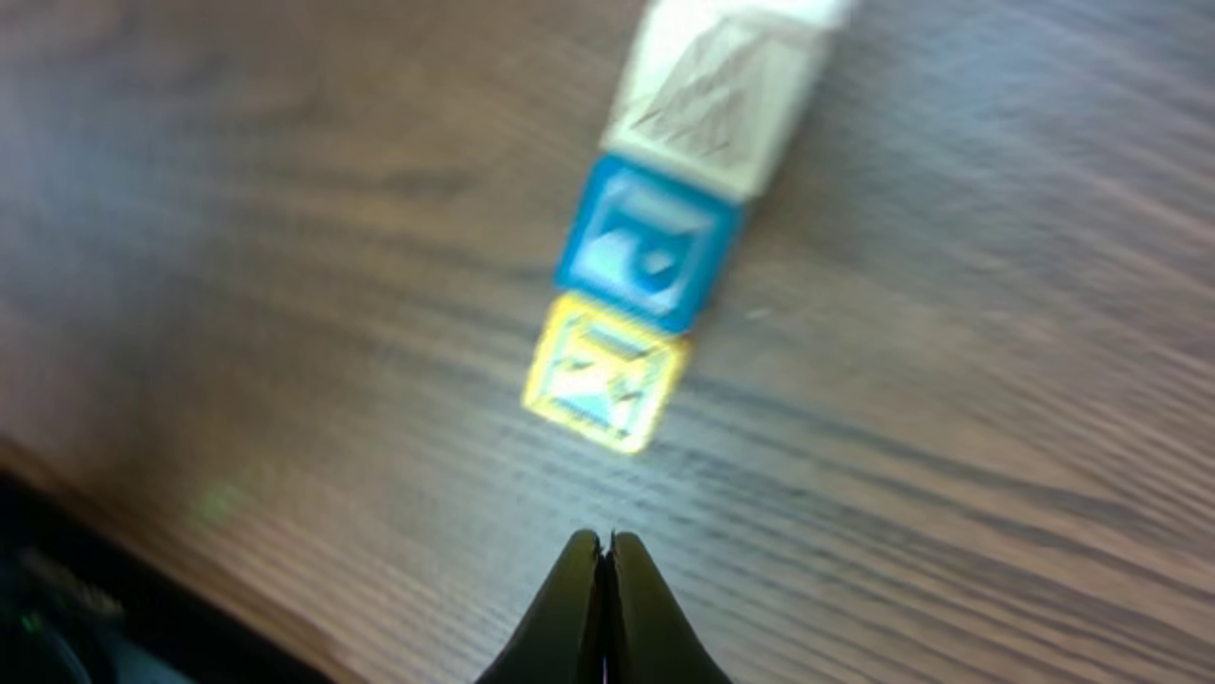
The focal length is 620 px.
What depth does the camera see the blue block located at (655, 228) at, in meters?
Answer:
approx. 0.122 meters
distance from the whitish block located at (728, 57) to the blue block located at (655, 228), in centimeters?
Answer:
approx. 3.3 centimeters
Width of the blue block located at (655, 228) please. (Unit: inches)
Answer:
approx. 1.2 inches
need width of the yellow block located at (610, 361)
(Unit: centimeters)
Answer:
approx. 3.1 centimeters
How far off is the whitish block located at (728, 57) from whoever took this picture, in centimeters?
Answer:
approx. 10.9 centimeters
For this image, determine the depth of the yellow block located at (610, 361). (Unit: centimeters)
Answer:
approx. 13.4 centimeters
